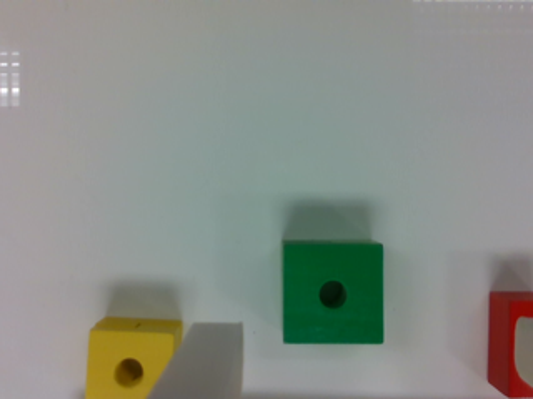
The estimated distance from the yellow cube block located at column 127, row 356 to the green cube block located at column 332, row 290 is 131mm.
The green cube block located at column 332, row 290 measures 58mm across.
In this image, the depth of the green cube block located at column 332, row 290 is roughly 327mm.
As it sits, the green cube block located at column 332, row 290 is 28mm tall.
